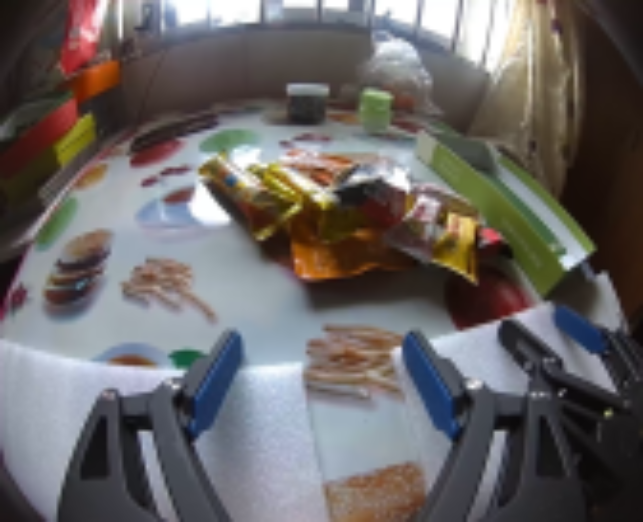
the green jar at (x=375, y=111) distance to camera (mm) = 317
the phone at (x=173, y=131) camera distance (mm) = 306
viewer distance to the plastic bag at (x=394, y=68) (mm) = 387
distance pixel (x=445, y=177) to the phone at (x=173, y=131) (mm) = 407
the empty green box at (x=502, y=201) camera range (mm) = 174
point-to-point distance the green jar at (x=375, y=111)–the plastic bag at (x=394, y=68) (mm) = 220
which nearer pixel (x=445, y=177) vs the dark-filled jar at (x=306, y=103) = pixel (x=445, y=177)
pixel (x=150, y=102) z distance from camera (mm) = 413
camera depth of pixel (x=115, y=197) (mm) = 200
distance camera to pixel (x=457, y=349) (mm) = 118
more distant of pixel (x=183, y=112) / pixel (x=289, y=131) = pixel (x=183, y=112)
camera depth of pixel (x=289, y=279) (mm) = 148
